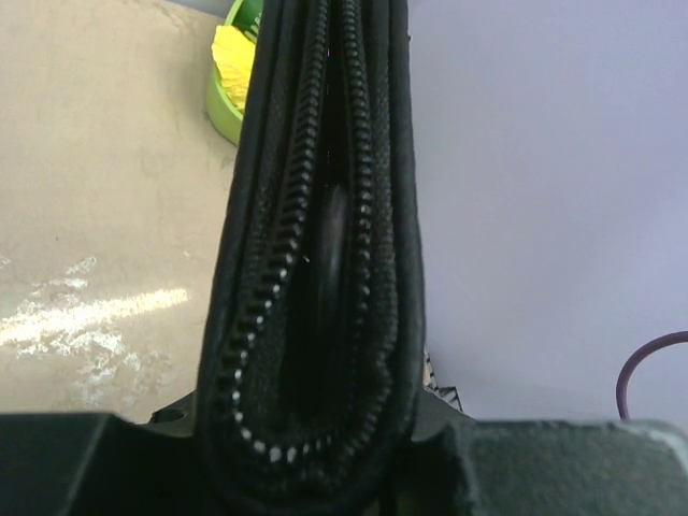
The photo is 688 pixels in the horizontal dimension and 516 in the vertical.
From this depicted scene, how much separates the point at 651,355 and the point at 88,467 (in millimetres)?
763

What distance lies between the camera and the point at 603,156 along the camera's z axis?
632 millimetres

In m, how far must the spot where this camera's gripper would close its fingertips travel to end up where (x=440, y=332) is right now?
0.744

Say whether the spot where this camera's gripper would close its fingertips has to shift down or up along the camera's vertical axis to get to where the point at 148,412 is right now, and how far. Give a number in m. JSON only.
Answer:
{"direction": "down", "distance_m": 0.143}

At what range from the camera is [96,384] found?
432 mm

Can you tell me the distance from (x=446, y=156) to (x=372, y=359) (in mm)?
783

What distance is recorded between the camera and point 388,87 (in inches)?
3.24

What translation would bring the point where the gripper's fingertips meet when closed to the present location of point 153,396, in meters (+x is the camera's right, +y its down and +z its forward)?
(-0.215, 0.127, 0.319)

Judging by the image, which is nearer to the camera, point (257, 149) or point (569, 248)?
point (257, 149)

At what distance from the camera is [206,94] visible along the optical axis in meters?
0.598

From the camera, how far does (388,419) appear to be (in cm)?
6.4

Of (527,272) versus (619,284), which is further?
(527,272)

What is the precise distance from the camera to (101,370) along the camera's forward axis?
1.437 ft

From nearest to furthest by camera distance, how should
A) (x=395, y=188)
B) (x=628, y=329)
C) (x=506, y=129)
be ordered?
(x=395, y=188)
(x=628, y=329)
(x=506, y=129)

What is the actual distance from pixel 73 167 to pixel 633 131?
0.742 metres

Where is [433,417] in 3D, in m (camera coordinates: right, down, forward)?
(0.014, 0.027, 0.071)

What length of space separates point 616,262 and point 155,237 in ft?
2.173

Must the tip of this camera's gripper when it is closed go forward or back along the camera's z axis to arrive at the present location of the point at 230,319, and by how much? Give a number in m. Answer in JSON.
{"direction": "back", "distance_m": 0.080}

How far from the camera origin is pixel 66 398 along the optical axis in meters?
0.411

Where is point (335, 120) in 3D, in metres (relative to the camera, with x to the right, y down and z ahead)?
(-0.003, -0.028, 0.084)

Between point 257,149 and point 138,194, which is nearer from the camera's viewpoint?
point 257,149

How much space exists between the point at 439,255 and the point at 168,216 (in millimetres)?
512

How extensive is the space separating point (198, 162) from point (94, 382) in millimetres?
307

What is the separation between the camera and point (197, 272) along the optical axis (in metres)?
0.541

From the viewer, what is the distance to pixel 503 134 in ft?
2.379

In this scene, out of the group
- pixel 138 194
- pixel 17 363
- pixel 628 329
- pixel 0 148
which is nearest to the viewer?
pixel 17 363

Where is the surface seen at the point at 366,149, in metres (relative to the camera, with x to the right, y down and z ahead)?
(0.003, -0.020, 0.075)
